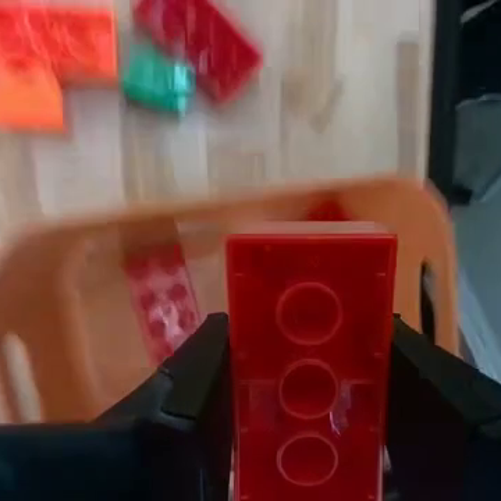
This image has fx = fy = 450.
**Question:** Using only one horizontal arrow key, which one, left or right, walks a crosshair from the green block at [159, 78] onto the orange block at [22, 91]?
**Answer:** Left.

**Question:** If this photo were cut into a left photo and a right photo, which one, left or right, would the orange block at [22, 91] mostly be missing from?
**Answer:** Right.

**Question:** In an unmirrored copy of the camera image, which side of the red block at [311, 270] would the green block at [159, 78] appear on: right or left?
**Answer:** Left.

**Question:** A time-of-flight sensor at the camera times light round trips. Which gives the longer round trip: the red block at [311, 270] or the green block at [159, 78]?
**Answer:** The green block.

